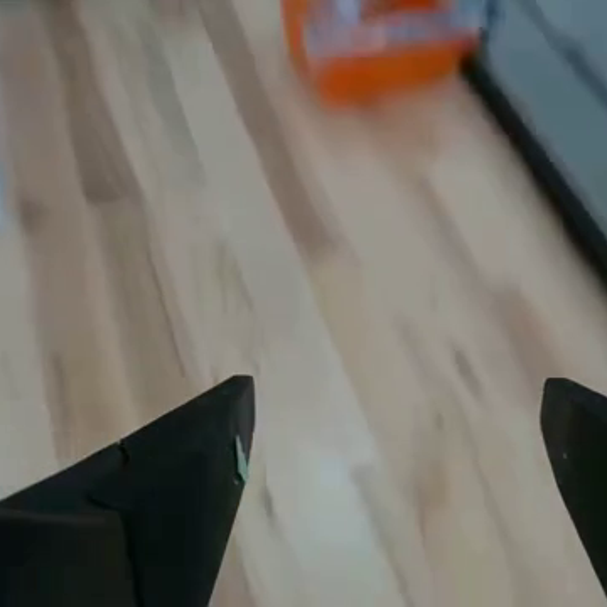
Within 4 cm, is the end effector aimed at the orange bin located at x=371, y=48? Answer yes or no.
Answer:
no
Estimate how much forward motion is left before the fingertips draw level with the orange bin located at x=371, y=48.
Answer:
40.3 cm
